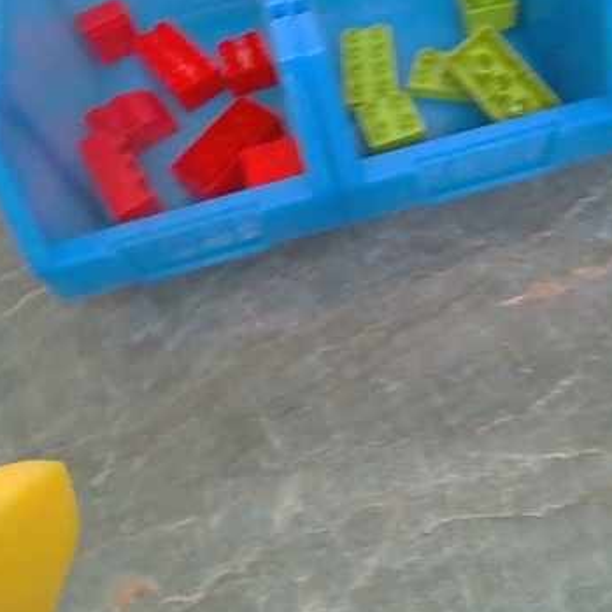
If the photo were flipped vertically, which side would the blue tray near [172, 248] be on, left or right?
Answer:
Left.
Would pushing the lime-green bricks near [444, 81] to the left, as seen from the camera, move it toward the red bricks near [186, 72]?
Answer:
Yes.
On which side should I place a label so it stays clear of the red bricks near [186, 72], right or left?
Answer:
Right.
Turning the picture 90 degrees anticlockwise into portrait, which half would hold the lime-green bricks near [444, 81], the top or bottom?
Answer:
Top.
